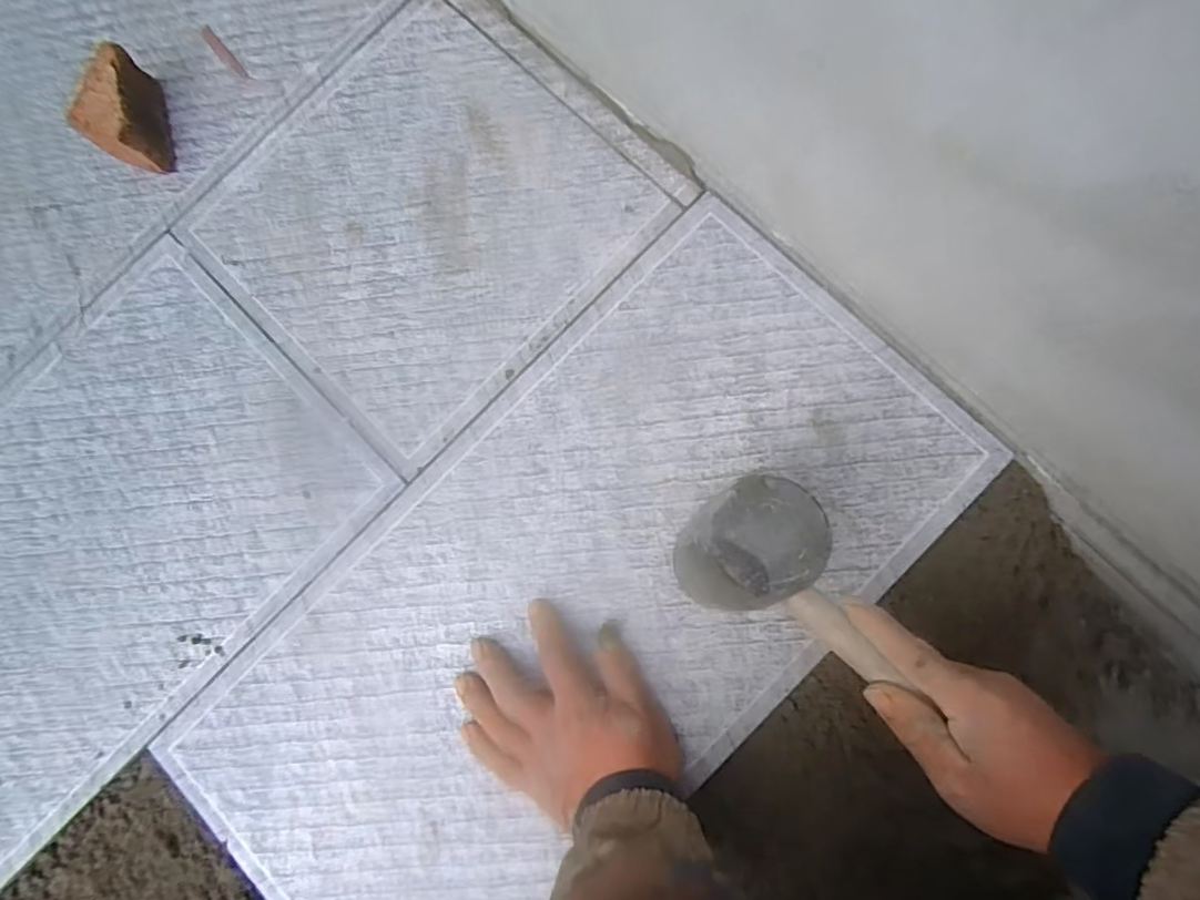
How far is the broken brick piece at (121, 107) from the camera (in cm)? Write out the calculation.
Endpoints: (121, 46), (121, 161)
Real size ≈ 9.2 cm
Size in the image = 161 - 46 = 115 px
Focal length ≈ 670 px
Depth = focal length × real size / size in the image = 670 × 9.2 / 115 = 53.6 cm
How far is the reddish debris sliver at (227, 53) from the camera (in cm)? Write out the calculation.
Endpoints: (201, 27), (247, 80)
Real size ≈ 6.0 cm
Size in the image = √((247 - 201)² + (80 - 27)²) = 70 px
Depth = focal length × real size / size in the image = 670 × 6.0 / 70 = 57.4 cm
